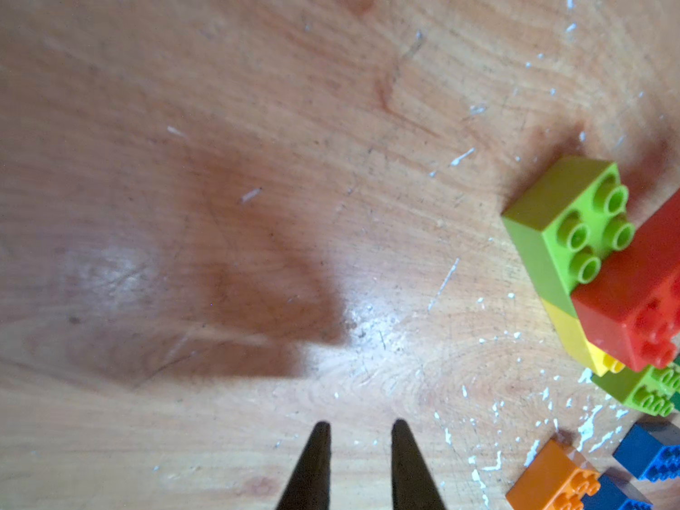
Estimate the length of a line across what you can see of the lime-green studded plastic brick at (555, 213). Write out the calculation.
Physical span ~ 3.8 cm
Endpoints: (526, 192), (609, 253)
Span in pixels = sqrt((609 - 526)**2 + (253 - 192)**2) = 103 px
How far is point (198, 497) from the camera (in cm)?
11.4
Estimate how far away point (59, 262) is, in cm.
7.3
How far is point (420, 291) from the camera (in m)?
0.115
